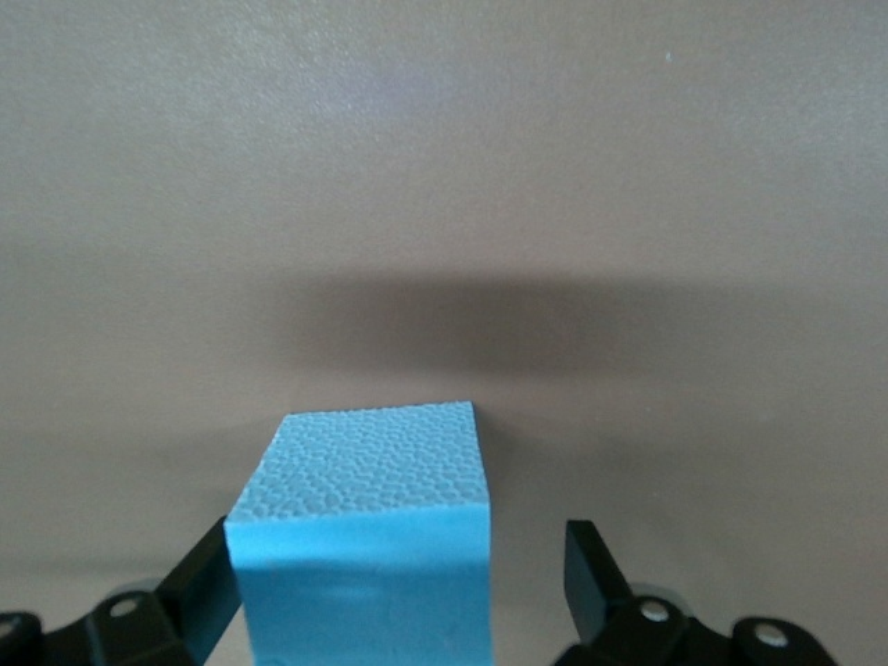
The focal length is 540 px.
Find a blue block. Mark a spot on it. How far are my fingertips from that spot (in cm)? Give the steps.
Where the fingertips would meet: at (412, 530), depth ≈ 16.4 cm
Blue block: at (358, 523), depth ≈ 11.2 cm
Forward = object depth - fingertip depth = 11.2 - 16.4 = -5.2 cm
Right of the fingertips ≈ -0.8 cm
Down from the fingertips ≈ -2.0 cm
Total distance = √(forward² + right² + down²) = √((-5.2)² + (-0.8)² + (-2.0)²) = 5.6 cm
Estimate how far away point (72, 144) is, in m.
0.146
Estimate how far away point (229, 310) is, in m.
0.160
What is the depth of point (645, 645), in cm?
9.5
